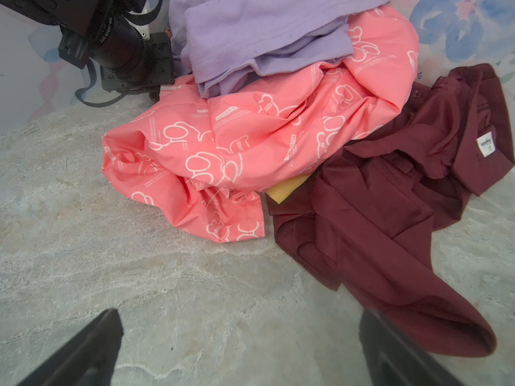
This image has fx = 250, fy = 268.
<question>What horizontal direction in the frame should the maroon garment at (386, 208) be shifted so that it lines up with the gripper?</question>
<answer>left</answer>
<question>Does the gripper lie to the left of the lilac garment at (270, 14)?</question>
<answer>yes</answer>
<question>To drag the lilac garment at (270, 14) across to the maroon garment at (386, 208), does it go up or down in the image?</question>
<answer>down</answer>
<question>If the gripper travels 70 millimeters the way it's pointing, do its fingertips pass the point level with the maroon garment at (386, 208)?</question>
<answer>no</answer>
